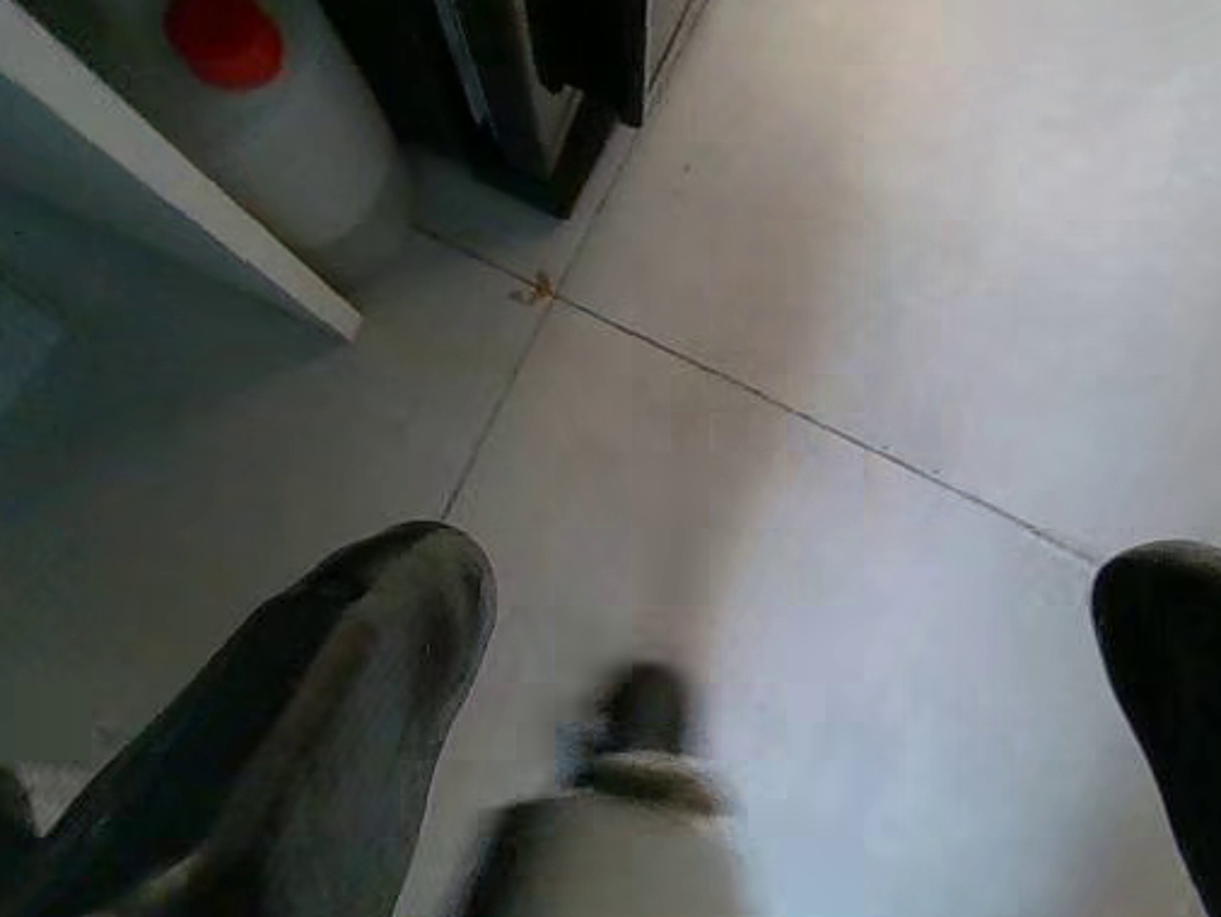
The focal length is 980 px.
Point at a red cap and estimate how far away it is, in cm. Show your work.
Location: (225, 32)
Edge pixels: (186, 67), (260, 5)
Span in pixels = √((260 − 186)² + (67 − 5)²) = 97 px
Real span ≈ 4.3 cm
Distance from the camera = focal length × real span / span in pixels = 980 × 4.3 / 97 = 43.4 cm
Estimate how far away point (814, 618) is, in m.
0.64
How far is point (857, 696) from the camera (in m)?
0.64
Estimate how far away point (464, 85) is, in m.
0.52
